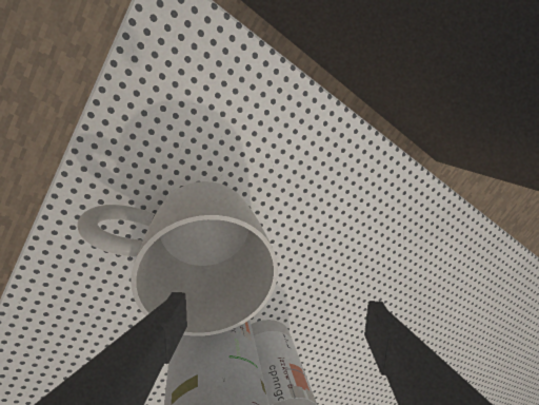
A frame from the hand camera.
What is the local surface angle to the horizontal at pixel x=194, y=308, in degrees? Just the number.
89
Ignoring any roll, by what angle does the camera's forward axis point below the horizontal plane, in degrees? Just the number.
65
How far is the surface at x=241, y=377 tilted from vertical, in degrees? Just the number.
0
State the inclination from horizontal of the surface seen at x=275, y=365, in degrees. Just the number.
90
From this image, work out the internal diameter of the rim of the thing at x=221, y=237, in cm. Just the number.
7.9
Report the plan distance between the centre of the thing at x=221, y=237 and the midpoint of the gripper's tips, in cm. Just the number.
3.6
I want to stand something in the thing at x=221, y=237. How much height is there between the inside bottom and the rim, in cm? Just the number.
7.1
